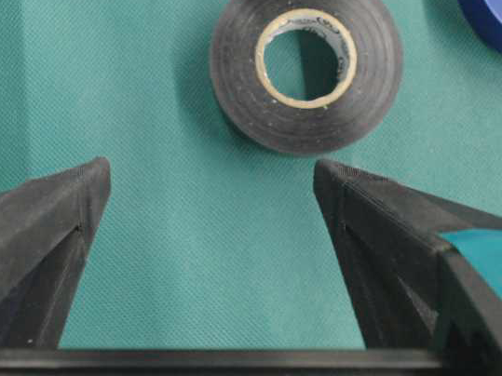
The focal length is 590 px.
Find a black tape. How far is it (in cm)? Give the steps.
Position in the image: (302, 131)
Edge pixels: (210, 60), (401, 60)
Size in pixels = 401 - 210 = 191 px
Real size ≈ 6.8 cm
Distance from the camera = focal length * real size / size in pixels = 590 * 6.8 / 191 = 21.0 cm
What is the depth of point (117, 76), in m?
0.23
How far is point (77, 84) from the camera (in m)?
0.23
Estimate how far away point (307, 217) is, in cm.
22.5
